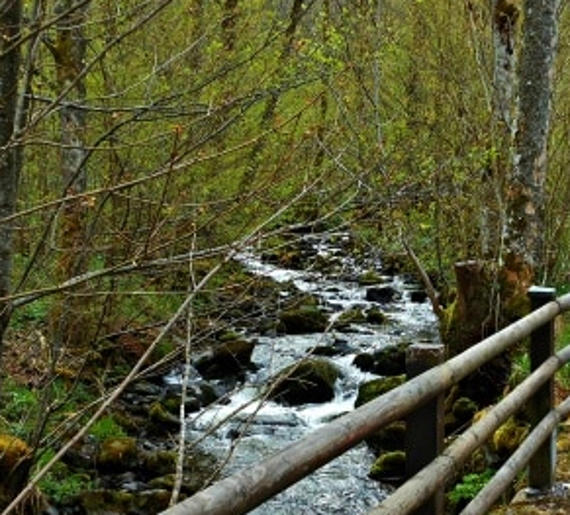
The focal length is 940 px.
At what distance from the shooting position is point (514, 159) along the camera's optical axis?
8.87m

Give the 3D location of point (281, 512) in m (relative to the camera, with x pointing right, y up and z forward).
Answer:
(-0.04, -2.25, 8.21)

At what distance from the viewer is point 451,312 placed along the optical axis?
949 cm

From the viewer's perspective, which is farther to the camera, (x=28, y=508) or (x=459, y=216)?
(x=459, y=216)

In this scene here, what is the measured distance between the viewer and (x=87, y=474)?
8596 mm

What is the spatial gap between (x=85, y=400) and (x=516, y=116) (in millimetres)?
4958

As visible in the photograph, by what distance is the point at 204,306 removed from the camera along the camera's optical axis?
6.62 metres

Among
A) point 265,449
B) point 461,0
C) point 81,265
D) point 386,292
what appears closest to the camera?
point 81,265

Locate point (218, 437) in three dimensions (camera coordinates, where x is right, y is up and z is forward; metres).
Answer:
(-0.74, -1.99, 10.23)

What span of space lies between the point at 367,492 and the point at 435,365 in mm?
5334

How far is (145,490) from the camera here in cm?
838

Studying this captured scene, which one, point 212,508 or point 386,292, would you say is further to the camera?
point 386,292

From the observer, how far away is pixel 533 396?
5.69 m

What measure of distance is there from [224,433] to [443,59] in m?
5.34

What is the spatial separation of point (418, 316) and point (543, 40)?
7.63 m

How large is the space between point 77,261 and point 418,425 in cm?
363

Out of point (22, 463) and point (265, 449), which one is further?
point (265, 449)

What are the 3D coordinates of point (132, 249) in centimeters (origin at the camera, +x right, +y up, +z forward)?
(-96, 5, 581)

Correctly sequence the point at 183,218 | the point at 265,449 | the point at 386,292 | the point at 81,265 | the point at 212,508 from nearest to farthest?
1. the point at 212,508
2. the point at 183,218
3. the point at 81,265
4. the point at 265,449
5. the point at 386,292

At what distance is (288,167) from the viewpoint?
656 centimetres

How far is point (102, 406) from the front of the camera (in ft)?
14.1

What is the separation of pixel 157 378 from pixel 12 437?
223 inches

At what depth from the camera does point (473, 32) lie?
10.3m
